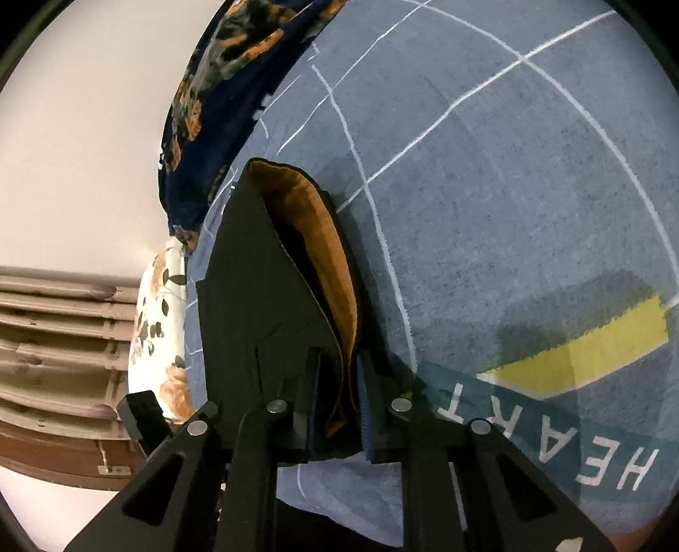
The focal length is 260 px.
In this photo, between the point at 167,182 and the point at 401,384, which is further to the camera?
the point at 167,182

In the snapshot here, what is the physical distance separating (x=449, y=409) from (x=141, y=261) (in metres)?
1.13

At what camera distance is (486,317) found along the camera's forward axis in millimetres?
88

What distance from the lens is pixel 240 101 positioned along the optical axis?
0.28 m

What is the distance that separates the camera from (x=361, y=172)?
14.8 cm

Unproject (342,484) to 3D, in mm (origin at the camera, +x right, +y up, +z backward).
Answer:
(3, -124, -132)

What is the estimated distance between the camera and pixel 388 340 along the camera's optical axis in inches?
4.93

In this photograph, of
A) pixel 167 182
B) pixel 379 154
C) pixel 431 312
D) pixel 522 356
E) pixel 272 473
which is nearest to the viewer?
pixel 272 473

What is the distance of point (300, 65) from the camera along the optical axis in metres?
0.24

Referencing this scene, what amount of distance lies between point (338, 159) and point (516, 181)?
0.401 ft

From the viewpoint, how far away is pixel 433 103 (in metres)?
0.11

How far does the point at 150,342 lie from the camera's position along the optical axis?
2.145ft

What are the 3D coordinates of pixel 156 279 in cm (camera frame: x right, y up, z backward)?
(-58.3, 3.1, -69.8)

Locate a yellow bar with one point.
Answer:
(594, 347)

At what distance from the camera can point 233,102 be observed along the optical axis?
0.922ft

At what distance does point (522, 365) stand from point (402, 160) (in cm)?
11.2

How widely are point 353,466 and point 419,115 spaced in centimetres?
20.1

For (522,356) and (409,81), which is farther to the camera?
(409,81)
